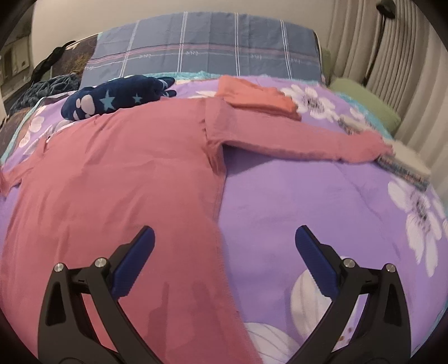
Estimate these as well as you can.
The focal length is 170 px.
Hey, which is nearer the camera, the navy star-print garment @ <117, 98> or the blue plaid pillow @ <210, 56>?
The navy star-print garment is closer to the camera.

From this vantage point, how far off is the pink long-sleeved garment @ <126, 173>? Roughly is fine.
I'd say 20 cm.

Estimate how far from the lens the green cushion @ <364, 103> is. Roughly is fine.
Approximately 65 cm.

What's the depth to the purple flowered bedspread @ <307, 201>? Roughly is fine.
Estimated at 18 cm.

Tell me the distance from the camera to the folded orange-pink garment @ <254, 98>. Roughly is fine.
Somewhere near 35 cm.

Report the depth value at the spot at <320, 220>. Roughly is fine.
That's 17 cm.

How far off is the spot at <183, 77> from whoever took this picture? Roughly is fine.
The spot at <183, 77> sits about 71 cm away.

